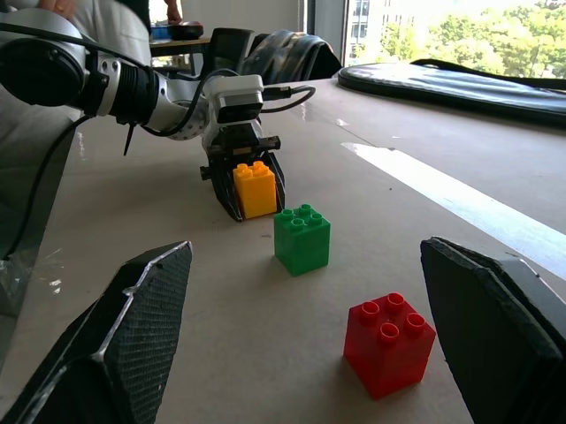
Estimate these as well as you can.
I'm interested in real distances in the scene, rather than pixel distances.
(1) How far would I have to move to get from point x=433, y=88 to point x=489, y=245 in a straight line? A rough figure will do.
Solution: 0.50 meters
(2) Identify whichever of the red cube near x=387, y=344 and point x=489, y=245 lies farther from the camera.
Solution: point x=489, y=245
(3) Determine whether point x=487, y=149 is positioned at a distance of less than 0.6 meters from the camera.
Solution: yes
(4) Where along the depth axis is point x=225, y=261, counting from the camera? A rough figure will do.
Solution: 0.28 meters
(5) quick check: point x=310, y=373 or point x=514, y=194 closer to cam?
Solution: point x=310, y=373
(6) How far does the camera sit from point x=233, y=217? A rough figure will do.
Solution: 0.33 meters
